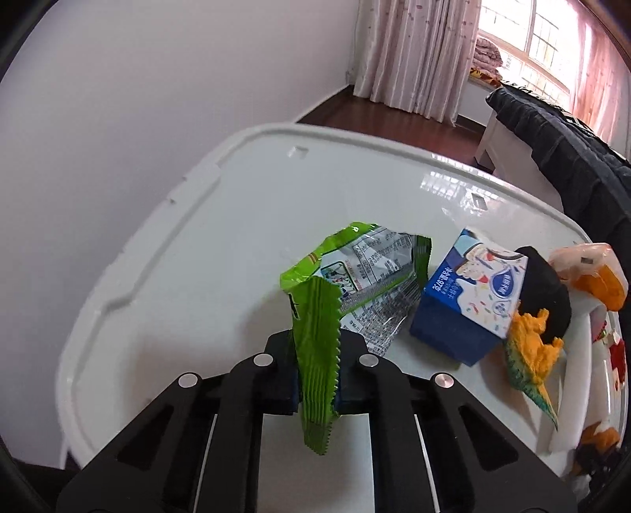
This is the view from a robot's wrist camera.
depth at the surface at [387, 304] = 12.7 cm
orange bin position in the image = not in frame
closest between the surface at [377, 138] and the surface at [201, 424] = the surface at [201, 424]
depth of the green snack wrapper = 11.6 cm
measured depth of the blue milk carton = 11.0 cm
